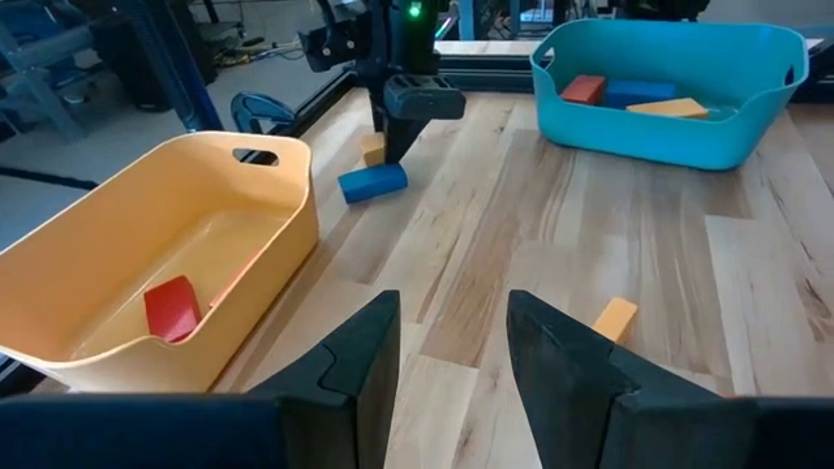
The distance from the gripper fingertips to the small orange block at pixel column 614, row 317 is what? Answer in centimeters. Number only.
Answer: 15.4
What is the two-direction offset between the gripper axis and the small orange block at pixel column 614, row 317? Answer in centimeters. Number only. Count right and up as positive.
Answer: [9.5, -6.3]
